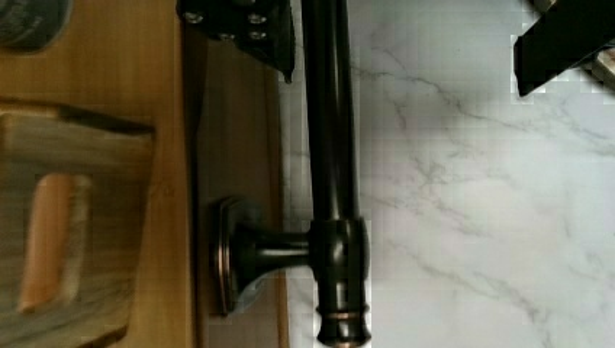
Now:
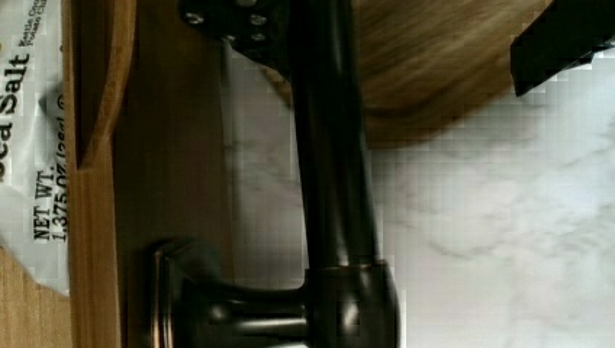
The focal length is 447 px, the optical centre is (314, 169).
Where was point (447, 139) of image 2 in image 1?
out of view
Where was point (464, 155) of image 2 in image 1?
out of view
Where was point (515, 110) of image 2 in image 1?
out of view
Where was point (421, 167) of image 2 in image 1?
out of view
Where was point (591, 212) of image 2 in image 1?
out of view
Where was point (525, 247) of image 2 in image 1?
out of view
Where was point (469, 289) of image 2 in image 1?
out of view
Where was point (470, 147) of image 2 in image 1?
out of view
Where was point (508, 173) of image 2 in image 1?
out of view
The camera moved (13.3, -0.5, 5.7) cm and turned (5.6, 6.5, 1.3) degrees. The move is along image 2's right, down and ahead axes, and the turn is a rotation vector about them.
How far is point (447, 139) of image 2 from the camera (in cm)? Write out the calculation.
Same point in image 1: out of view, so can't triangulate
Depth ~ 20.8 cm
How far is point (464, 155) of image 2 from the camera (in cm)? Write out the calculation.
Same point in image 1: out of view, so can't triangulate
Depth ~ 20.7 cm
